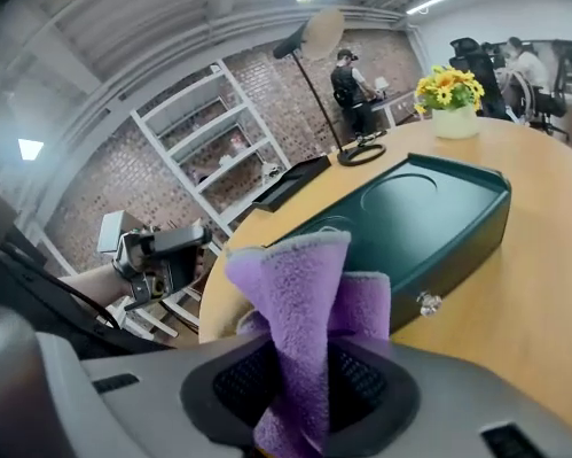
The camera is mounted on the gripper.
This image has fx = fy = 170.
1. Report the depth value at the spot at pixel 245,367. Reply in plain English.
0.065 meters.
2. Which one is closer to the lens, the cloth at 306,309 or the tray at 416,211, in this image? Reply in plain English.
Closer: the cloth
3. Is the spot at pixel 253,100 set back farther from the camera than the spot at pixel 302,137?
No
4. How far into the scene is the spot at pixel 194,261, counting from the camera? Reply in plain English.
0.270 meters, roughly.
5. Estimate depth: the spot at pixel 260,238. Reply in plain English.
0.478 meters.
